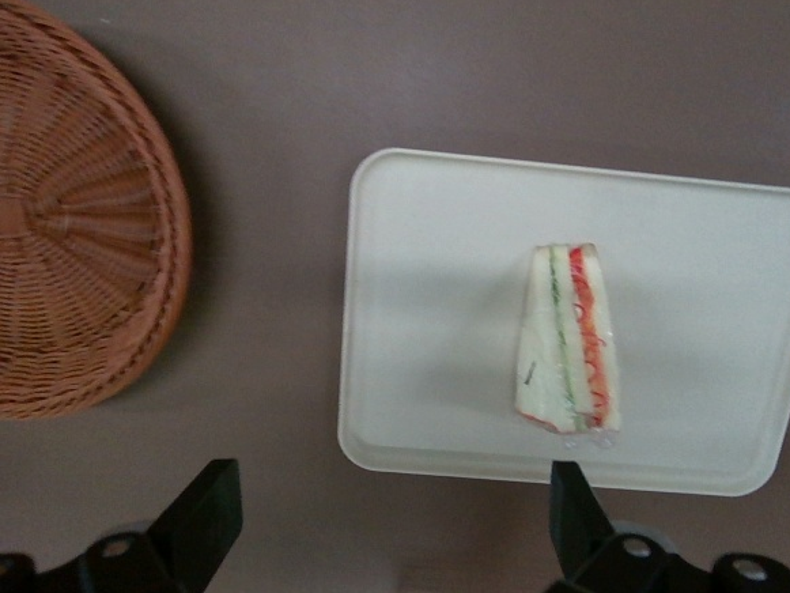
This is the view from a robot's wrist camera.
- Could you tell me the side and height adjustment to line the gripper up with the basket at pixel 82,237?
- 10.0 in left, 2.3 in up.
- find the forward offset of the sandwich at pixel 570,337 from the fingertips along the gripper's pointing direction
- 8.4 in.
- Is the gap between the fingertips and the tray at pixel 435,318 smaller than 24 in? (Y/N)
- Y.
